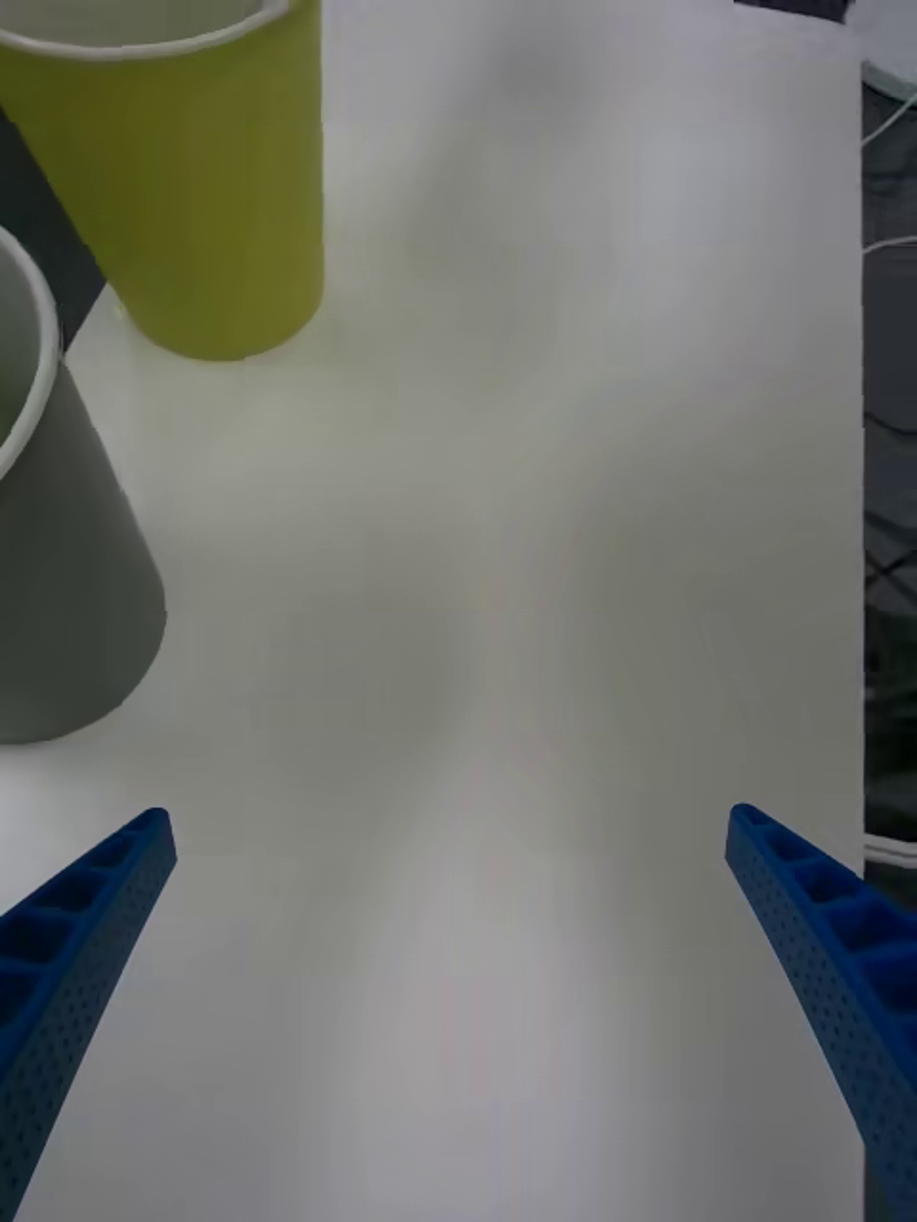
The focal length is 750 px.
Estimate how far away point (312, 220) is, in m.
0.514
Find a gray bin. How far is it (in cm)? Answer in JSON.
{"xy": [58, 552], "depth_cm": 31.8}
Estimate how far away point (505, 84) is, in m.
0.728
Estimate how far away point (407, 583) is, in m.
0.496
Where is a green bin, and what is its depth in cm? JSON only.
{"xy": [201, 191], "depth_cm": 43.0}
